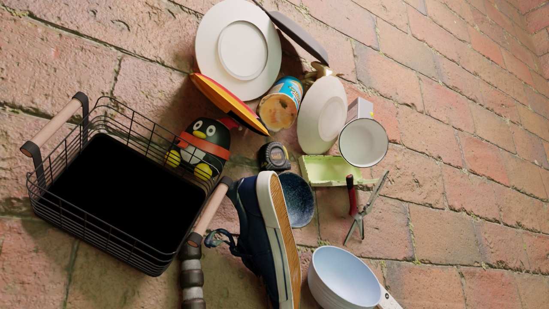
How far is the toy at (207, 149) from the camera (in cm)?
69.3
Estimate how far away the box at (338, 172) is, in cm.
91.5
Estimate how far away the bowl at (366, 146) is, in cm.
91.7
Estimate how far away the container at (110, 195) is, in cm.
55.6
